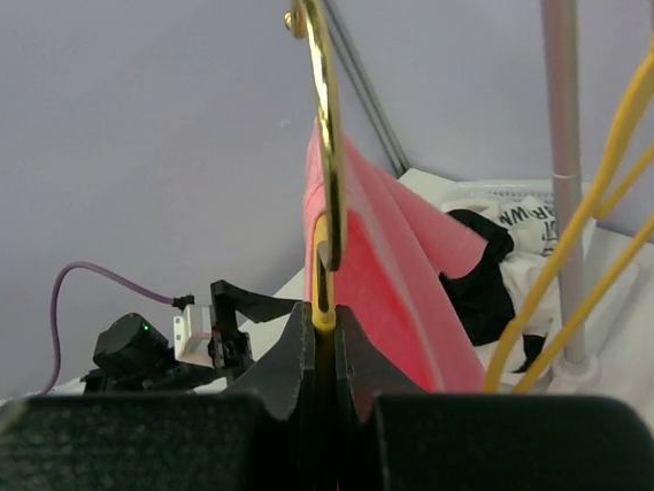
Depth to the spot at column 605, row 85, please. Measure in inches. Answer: 21.7 in
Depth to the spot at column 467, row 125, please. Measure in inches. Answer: 32.3 in
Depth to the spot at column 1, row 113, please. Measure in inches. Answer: 26.7 in
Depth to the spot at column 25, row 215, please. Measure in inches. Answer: 29.2 in
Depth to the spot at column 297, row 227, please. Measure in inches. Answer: 40.9 in
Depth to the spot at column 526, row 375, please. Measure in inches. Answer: 20.2 in
